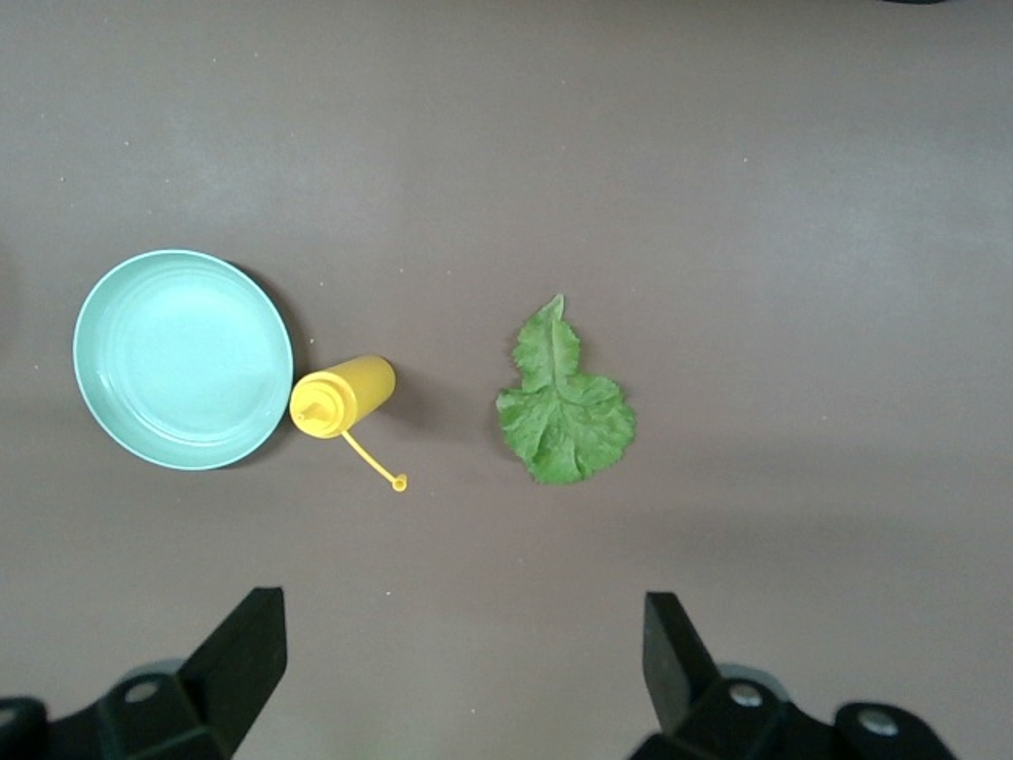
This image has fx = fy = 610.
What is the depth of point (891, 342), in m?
0.552
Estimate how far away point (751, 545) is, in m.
0.585
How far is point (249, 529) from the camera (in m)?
0.595
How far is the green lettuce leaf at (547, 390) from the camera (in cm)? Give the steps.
Actual size: about 14.1 cm
Opposite edges: (517, 343), (599, 471)
Size in the image = sqrt((599 - 517)^2 + (471 - 343)^2) = 152 px
Depth = focal length * actual size / size in the image = 610 * 14.1 / 152 = 56.6 cm
